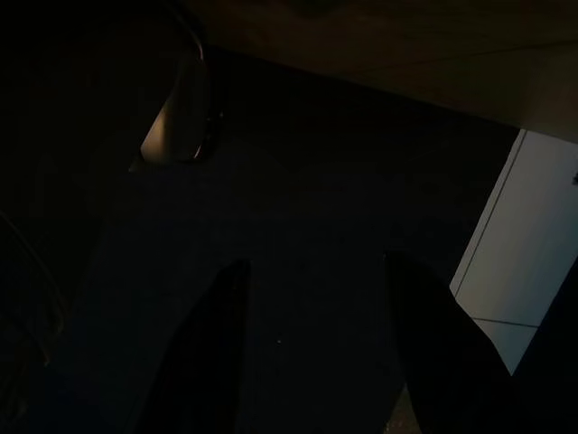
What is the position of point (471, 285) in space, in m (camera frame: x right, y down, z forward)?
(0.381, 0.155, 0.773)

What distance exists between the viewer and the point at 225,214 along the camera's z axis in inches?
24.92

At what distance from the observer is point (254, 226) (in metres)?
0.649

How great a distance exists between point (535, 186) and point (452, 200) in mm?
172

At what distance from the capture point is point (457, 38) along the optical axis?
0.674ft

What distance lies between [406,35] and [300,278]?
52.8cm

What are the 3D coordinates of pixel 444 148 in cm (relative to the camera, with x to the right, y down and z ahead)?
(27.3, -11.2, 65.2)

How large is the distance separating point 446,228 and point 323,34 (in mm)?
556

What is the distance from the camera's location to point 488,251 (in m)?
0.748

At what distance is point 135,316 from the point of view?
675mm

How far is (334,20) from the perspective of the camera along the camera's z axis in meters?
0.229

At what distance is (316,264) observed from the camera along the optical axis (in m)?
0.691

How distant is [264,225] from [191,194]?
135 millimetres

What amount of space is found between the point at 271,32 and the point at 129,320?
603 mm

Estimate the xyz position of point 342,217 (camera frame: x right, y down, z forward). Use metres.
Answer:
(0.093, 0.010, 0.665)

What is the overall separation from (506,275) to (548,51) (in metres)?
0.702

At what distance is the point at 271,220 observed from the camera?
64.8 centimetres

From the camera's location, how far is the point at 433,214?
0.696m
